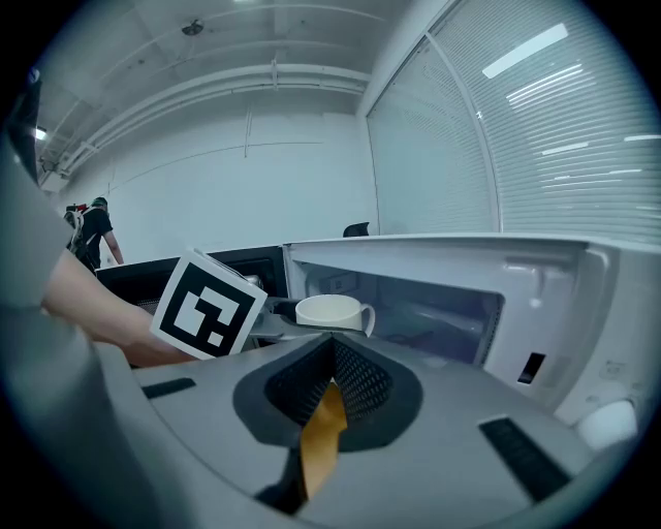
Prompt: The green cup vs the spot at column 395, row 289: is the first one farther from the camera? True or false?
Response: The camera can't see the green cup from here.

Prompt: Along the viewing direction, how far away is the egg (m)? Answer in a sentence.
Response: I don't see any egg in this image.

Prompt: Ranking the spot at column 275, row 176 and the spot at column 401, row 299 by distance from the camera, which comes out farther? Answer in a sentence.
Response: The spot at column 275, row 176 is further away.

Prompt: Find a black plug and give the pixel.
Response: I don't see a black plug.

